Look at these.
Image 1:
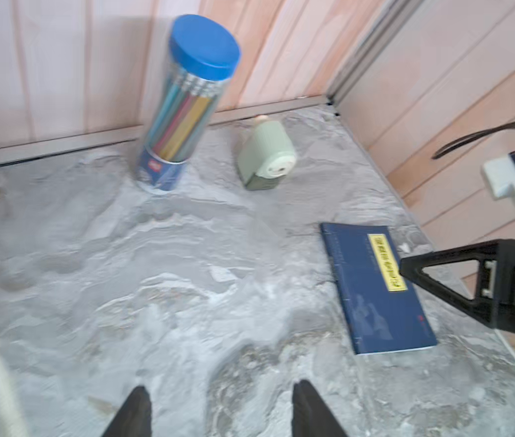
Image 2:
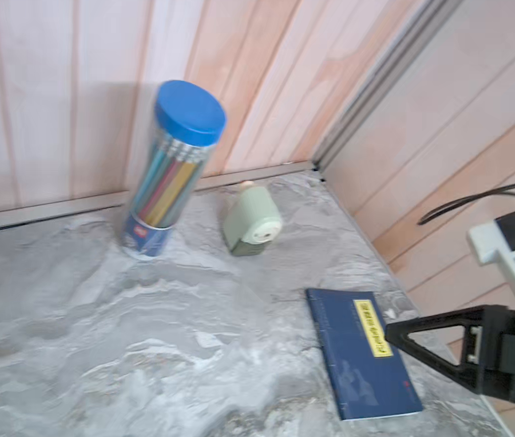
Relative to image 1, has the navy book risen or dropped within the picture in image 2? dropped
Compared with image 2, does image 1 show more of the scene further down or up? down
